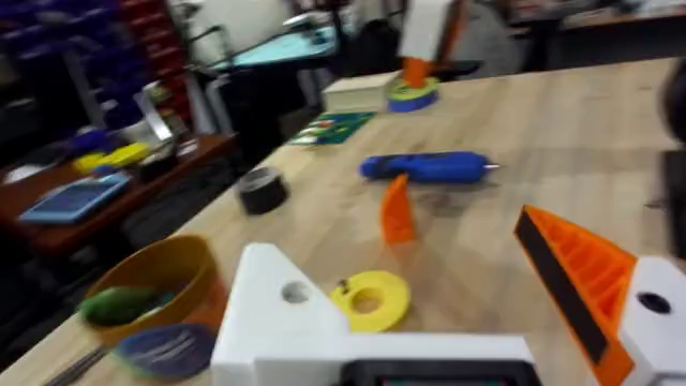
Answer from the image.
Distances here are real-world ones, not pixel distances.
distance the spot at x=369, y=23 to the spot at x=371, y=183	135.2 cm
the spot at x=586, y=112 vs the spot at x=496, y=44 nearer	the spot at x=586, y=112
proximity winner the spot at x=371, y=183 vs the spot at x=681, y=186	the spot at x=681, y=186
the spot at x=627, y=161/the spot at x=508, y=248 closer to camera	the spot at x=508, y=248
